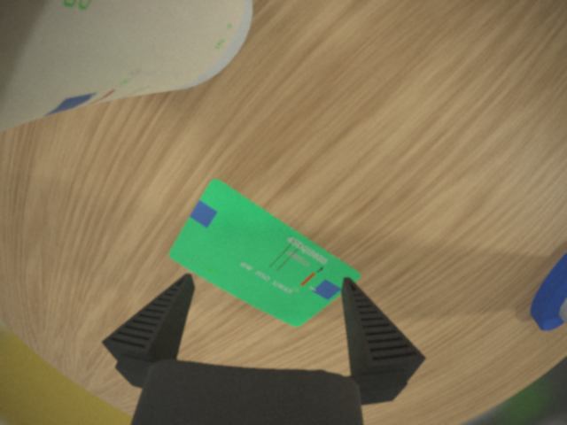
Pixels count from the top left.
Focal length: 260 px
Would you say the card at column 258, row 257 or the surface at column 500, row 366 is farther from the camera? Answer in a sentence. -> When the card at column 258, row 257 and the surface at column 500, row 366 are compared by camera distance, the farther is the surface at column 500, row 366.
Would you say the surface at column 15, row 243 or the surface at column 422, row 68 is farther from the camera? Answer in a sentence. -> When the surface at column 15, row 243 and the surface at column 422, row 68 are compared by camera distance, the farther is the surface at column 15, row 243.
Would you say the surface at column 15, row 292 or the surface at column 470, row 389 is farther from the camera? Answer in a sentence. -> When the surface at column 15, row 292 and the surface at column 470, row 389 are compared by camera distance, the farther is the surface at column 470, row 389.
